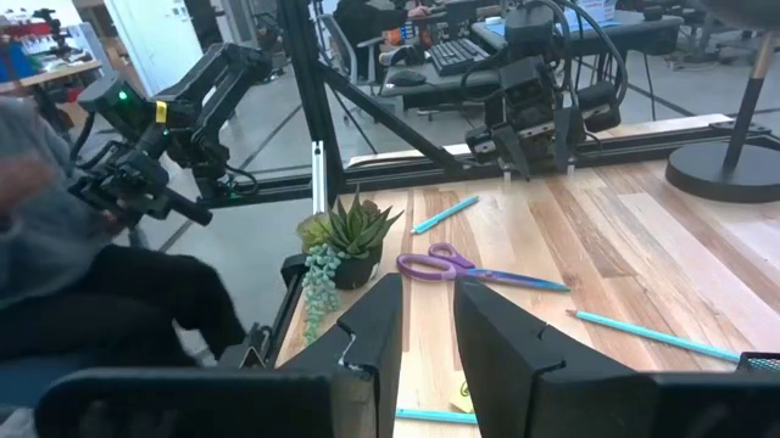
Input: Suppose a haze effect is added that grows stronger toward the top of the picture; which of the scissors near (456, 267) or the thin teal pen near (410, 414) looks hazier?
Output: the scissors
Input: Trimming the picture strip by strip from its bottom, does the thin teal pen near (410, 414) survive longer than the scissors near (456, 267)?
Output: no
